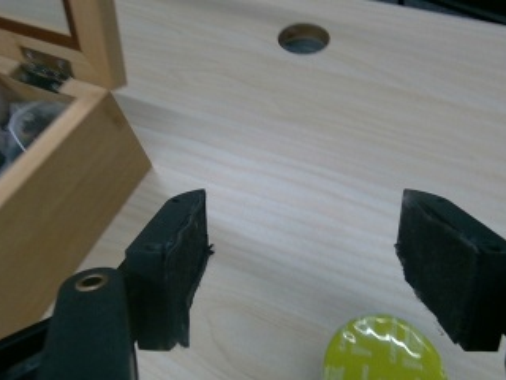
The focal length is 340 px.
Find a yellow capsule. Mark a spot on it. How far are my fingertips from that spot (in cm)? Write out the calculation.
Where the fingertips would meet: at (300, 209), depth ≈ 11.2 cm
Yellow capsule: at (378, 349), depth ≈ 15.1 cm
Ahead = object depth − fingertip depth = 15.1 − 11.2 = 3.9 cm
Right of the fingertips ≈ 3.8 cm
Down from the fingertips ≈ 6.4 cm
Distance = √(ahead² + right² + down²) = √(3.9² + 3.8² + 6.4²) = 8.4 cm
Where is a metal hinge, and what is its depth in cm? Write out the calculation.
Position in the image: (43, 72)
Edge pixels: (39, 85), (48, 55)
Apparent size = √((48 − 39)² + (85 − 55)²) = 31 px
Physical size ≈ 1.8 cm
Depth = focal length × physical size / apparent size = 340 × 1.8 / 31 = 19.7 cm
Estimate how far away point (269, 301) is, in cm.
19.9
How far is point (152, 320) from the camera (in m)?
0.070
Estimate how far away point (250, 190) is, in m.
0.240
